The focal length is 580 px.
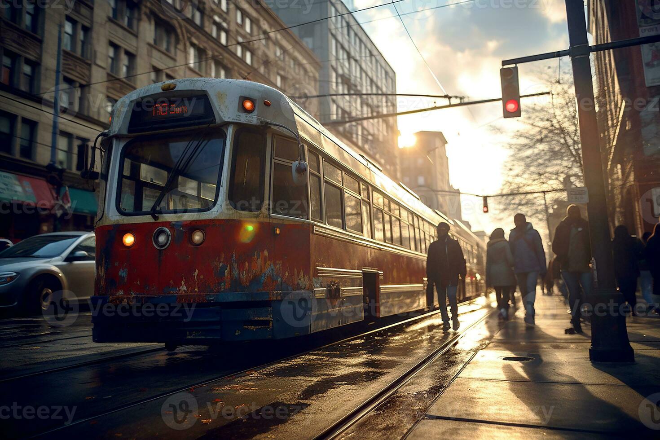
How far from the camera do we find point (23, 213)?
77.3 feet

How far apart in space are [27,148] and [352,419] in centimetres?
2461

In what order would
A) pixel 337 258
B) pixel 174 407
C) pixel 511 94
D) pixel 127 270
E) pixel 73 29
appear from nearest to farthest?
pixel 174 407, pixel 127 270, pixel 337 258, pixel 511 94, pixel 73 29

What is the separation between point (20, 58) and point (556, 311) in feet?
74.7

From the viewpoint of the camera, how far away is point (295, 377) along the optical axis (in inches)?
211

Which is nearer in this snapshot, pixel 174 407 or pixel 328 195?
pixel 174 407

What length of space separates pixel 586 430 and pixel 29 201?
24.1 metres

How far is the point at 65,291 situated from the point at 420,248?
8.45m

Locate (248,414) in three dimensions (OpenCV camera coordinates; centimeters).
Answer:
(-56, 134, 398)

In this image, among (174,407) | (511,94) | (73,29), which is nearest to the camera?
(174,407)

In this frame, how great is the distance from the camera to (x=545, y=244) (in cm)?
6041

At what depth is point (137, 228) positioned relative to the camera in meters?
6.23

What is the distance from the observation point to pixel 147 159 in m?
6.55

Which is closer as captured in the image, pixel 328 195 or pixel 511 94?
pixel 328 195

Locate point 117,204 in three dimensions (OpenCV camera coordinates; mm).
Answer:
(-2377, -169, 6488)

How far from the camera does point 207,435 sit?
348 cm

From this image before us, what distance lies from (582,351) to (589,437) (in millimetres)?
3628

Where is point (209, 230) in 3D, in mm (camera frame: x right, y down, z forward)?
(-1247, 104, 5988)

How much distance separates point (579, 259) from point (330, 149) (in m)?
3.90

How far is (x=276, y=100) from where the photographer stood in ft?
22.1

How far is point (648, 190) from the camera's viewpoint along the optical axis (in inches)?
853

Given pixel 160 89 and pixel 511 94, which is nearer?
pixel 160 89

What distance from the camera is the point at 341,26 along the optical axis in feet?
192
